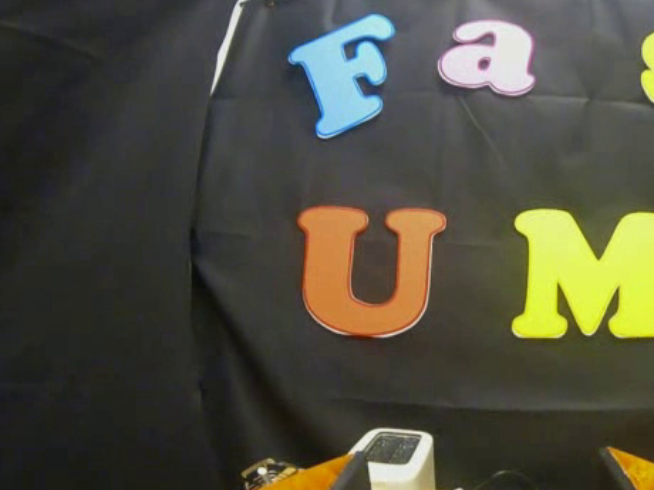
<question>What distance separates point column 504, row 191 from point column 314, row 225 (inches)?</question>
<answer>I'd say 16.3 inches.</answer>
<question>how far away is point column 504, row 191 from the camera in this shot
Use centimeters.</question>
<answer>About 89.0 centimeters from the camera.</answer>
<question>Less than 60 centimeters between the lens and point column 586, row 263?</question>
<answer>no</answer>
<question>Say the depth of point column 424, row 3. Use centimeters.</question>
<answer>I'd say 101.5 centimeters.</answer>
